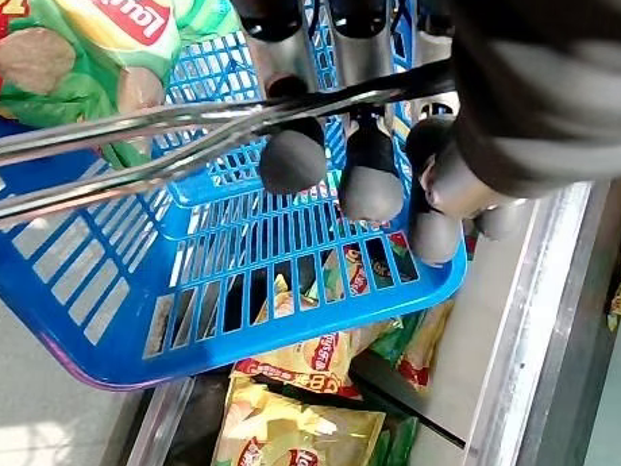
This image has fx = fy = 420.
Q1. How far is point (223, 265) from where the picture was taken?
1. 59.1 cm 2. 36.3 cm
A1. 2

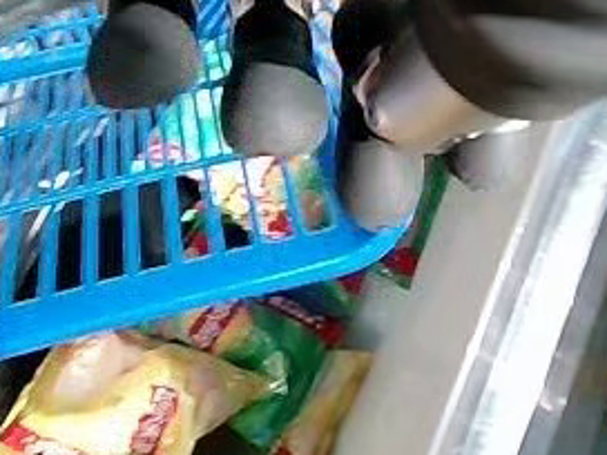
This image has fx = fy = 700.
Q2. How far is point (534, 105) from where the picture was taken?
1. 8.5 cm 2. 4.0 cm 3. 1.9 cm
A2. 1

